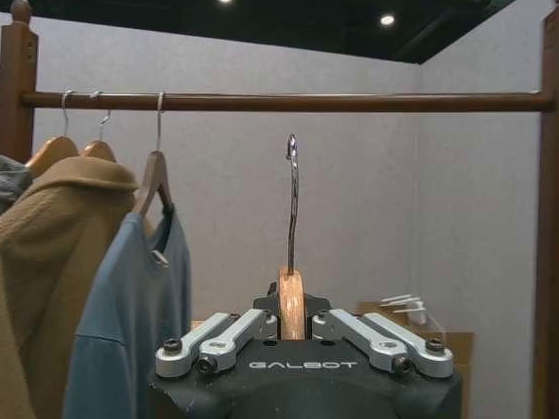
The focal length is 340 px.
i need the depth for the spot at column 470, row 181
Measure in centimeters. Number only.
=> 109.2
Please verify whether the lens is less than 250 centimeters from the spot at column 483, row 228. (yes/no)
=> yes
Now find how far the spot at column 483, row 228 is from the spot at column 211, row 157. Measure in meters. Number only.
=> 1.182
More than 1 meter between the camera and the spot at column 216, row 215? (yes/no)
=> yes
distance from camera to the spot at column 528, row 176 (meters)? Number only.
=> 1.015
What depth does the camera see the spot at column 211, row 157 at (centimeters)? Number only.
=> 168.3
